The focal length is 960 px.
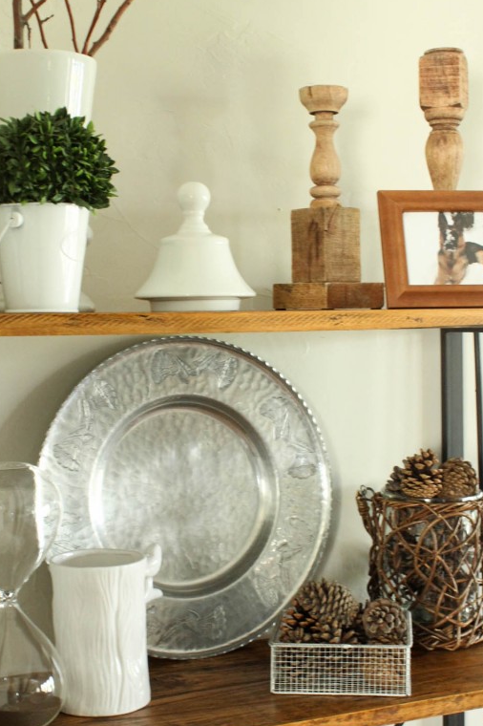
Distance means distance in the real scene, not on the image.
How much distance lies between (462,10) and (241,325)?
654 mm

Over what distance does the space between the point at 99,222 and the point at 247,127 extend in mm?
235

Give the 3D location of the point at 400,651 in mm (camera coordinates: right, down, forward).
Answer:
(180, 325, 1084)

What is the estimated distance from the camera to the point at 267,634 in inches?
48.4

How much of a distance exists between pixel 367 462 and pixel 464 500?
18 centimetres

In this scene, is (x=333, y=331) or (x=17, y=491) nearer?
(x=17, y=491)

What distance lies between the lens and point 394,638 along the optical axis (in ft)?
3.62

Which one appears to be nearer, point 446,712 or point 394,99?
point 446,712

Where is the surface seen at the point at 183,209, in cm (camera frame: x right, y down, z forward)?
(-7, -18, 110)

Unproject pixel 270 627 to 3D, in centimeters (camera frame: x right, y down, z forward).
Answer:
(4, 33, 122)

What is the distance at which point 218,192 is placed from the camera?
1247mm

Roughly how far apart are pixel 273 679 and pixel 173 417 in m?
0.34

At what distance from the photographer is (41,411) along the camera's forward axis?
1.17m

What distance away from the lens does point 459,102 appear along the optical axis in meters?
1.20

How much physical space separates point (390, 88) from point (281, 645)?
0.75 metres

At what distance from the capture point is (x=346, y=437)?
1.33 m

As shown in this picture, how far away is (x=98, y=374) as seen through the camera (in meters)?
1.16

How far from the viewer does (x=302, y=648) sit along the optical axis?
1.09 m

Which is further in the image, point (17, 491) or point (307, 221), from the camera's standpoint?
point (307, 221)

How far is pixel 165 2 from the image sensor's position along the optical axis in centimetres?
120

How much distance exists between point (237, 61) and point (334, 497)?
0.59 m
